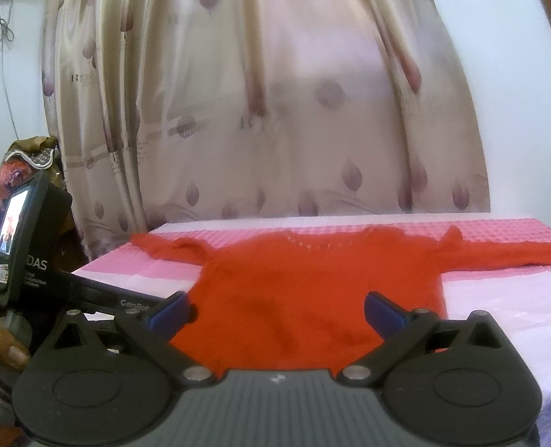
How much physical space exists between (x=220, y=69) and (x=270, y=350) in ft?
2.581

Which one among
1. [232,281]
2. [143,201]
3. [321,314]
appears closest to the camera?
[321,314]

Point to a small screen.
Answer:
[16, 241]

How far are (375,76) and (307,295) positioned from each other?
1.940 ft

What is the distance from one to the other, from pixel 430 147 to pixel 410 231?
9.05 inches

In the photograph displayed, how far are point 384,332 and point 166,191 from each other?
35.66 inches

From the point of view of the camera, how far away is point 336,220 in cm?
71.4

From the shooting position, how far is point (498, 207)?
59.0cm

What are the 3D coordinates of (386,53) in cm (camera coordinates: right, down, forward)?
(28.9, -45.3, 57.3)

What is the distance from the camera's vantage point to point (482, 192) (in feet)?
1.948

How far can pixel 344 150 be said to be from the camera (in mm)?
697

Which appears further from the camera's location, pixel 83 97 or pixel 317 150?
pixel 83 97

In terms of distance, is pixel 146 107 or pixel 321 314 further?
pixel 146 107

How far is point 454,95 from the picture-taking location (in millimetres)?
539

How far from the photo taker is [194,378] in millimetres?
53

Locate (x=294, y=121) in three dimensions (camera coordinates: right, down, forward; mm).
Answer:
(52, -282, 712)

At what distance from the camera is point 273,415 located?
42mm

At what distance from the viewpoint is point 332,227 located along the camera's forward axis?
2.172ft
